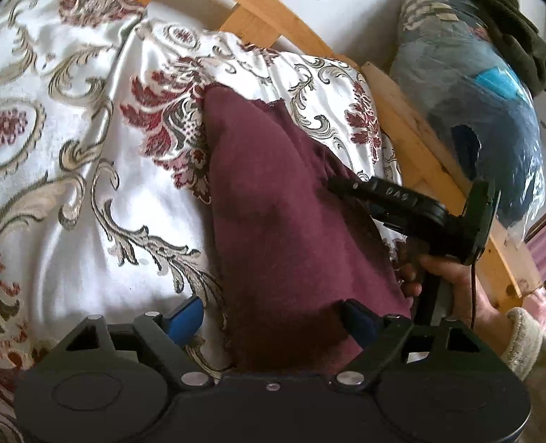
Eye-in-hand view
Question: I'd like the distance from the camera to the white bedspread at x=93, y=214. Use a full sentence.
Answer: The white bedspread at x=93, y=214 sits 14 centimetres from the camera.

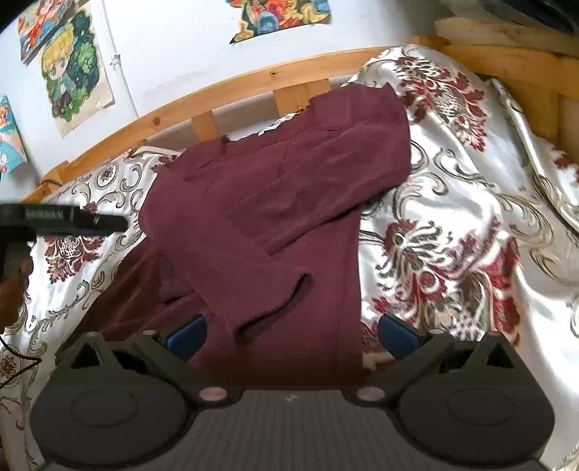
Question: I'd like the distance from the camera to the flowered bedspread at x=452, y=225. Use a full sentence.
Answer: The flowered bedspread at x=452, y=225 sits 20 centimetres from the camera.

